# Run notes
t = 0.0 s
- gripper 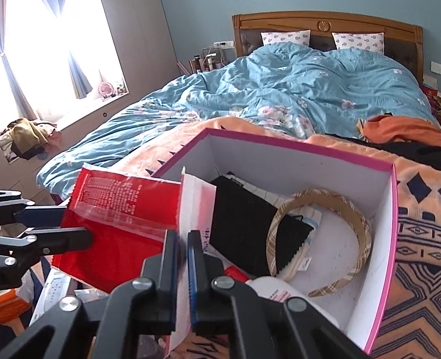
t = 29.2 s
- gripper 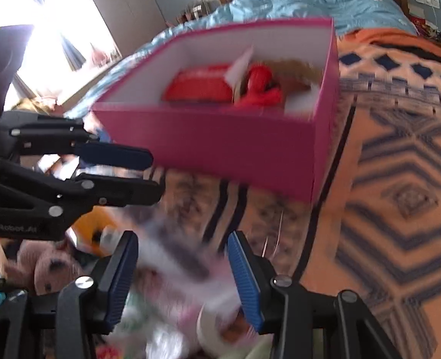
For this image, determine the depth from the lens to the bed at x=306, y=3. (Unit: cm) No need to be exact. 106 cm.
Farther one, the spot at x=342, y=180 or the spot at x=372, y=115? The spot at x=372, y=115.
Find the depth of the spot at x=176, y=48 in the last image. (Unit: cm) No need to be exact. 39 cm.
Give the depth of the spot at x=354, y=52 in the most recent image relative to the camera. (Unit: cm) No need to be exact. 37 cm.
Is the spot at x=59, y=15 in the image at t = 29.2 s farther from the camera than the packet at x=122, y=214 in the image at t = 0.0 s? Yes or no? Yes.
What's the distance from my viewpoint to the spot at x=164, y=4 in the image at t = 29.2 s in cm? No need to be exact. 225 cm.
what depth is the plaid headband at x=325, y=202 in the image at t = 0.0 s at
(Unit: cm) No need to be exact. 32 cm.
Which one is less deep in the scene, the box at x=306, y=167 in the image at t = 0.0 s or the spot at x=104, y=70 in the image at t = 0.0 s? The box at x=306, y=167 in the image at t = 0.0 s.
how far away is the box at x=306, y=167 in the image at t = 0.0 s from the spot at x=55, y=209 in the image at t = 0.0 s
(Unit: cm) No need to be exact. 30 cm.
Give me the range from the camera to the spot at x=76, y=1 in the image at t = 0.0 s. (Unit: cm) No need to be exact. 160 cm.
